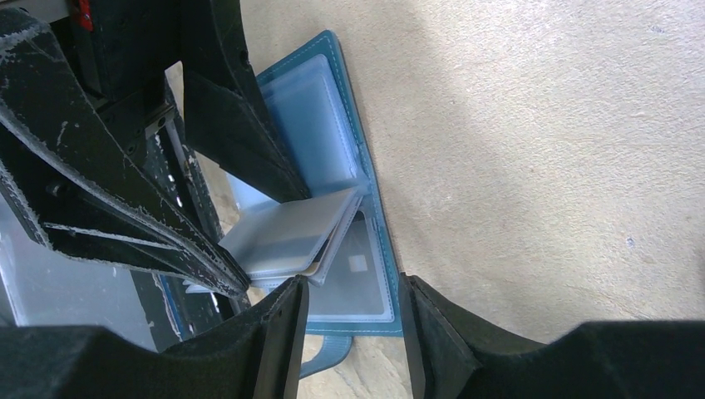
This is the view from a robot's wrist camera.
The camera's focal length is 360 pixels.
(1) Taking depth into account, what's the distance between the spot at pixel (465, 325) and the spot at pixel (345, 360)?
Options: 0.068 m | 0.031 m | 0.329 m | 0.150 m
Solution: 0.150 m
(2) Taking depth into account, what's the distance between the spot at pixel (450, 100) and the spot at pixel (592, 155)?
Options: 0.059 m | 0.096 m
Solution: 0.059 m
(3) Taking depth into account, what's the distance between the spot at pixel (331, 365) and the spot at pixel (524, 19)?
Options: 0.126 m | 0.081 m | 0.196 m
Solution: 0.196 m
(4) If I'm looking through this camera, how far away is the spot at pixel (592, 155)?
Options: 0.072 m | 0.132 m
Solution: 0.132 m
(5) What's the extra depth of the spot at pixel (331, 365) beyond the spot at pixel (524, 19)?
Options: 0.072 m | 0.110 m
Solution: 0.072 m
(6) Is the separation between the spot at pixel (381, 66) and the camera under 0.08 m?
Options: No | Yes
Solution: No
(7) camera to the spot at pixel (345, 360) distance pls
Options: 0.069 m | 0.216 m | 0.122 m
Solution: 0.216 m
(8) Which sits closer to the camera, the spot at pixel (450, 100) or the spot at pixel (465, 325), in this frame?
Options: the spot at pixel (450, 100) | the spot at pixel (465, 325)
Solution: the spot at pixel (465, 325)
